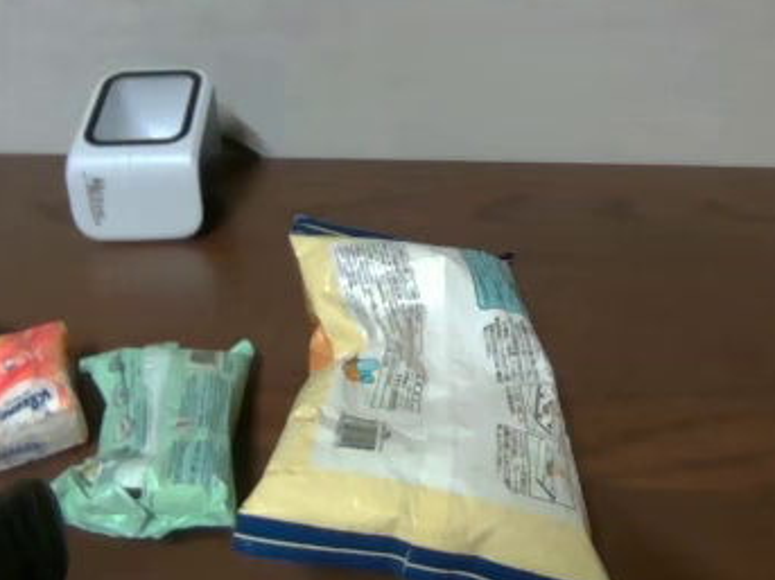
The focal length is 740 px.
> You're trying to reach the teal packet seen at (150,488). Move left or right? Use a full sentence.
In this image, the teal packet seen at (150,488) sits on the gripper's left.
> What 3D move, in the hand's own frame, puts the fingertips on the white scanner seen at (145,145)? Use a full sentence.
The fingertips will meet the white scanner seen at (145,145) after a gripper-frame move of 7.3 inches left, 2.2 inches down and 15.7 inches forward.
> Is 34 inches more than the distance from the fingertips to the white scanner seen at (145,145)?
yes
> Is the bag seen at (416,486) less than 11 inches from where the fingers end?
yes
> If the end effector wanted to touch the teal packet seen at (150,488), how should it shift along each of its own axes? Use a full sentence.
The hand-frame displacement from the fingertips to the teal packet seen at (150,488) is 4.1 inches left, 4.7 inches down and 5.7 inches forward.
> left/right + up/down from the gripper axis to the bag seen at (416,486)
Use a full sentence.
The in-plane displacement from the gripper axis to the bag seen at (416,486) amounts to 0.1 inches left and 3.8 inches down.
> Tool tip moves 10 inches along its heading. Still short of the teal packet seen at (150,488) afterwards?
no
